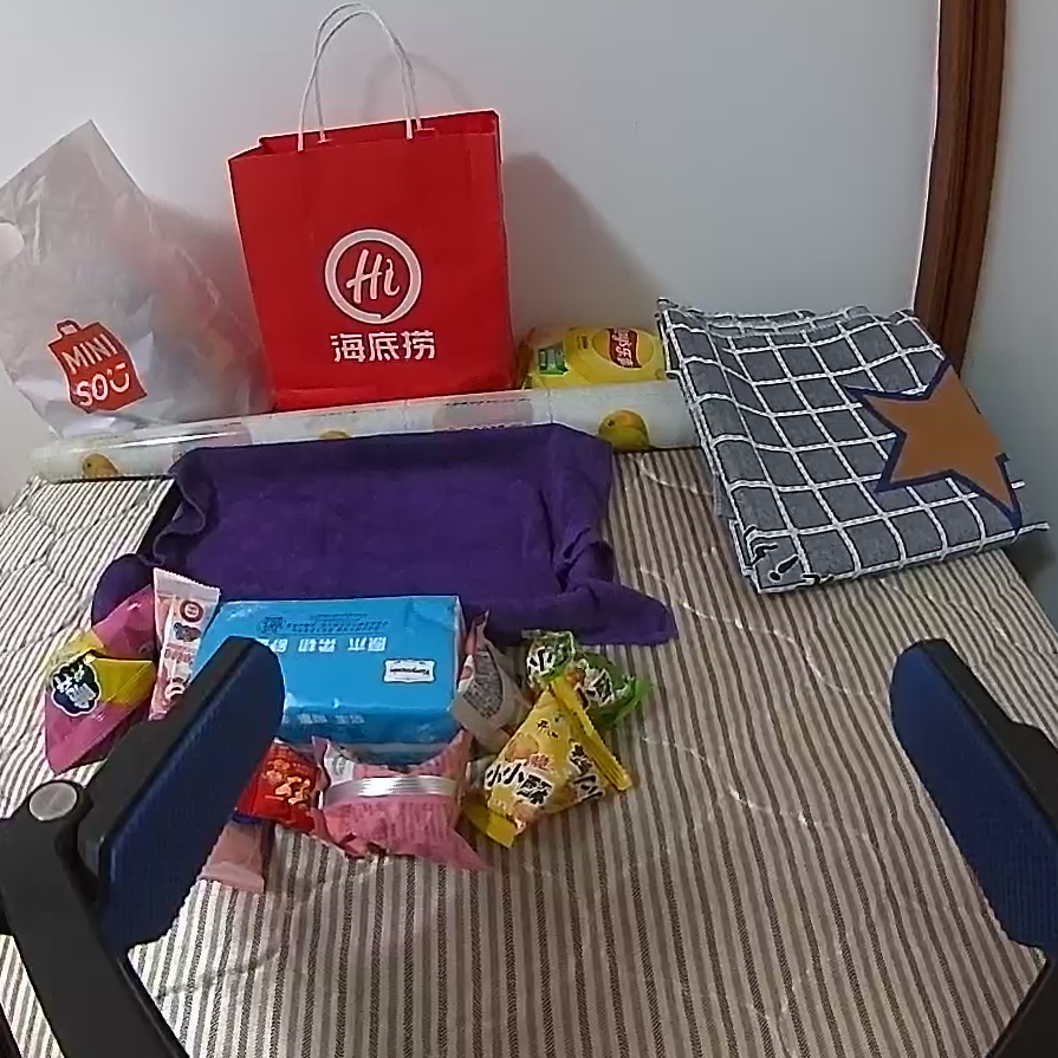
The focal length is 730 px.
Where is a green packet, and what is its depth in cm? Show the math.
Location: (609, 690)
Edge pixels: (525, 645), (633, 709)
Size in the image = √((633 - 525)² + (709 - 645)²) = 126 px
True size ≈ 7.1 cm
Depth = focal length × true size / size in the image = 730 × 7.1 / 126 = 41.1 cm
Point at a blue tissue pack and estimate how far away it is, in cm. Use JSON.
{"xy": [365, 669], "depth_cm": 35.6}
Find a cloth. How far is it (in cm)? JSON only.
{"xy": [491, 514], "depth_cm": 55.6}
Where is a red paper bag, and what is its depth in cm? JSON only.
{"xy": [372, 232], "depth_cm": 56.4}
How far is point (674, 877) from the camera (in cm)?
31.2
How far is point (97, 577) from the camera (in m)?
0.487
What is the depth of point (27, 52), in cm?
51.7
